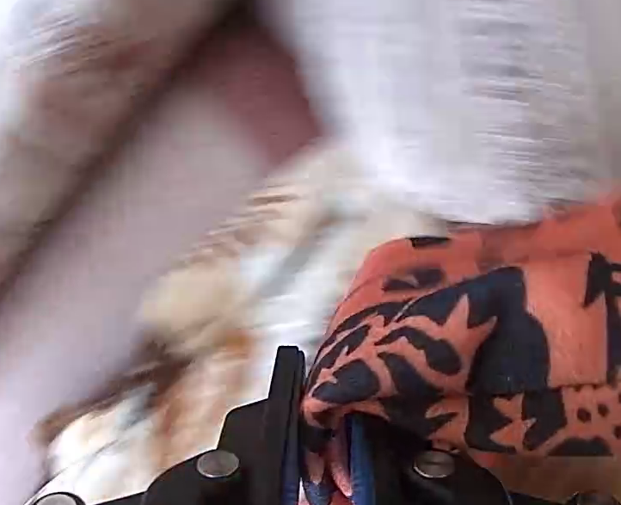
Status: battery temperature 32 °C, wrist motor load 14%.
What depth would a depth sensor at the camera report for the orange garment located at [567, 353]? ~9 cm
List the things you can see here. A black gripper, an orange and dark patterned cloth, a white cloth-like item and a blurry multicoloured background.
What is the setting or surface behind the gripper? Blurry, mostly pale, cloth-like surfaces
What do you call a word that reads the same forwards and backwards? It is called a palindrome.
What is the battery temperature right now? 32 °C
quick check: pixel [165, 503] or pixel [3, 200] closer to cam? pixel [165, 503]
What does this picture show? A black gripper is pinching a piece of patterned fabric, with blurry, pale, cloth-like shapes behind it.
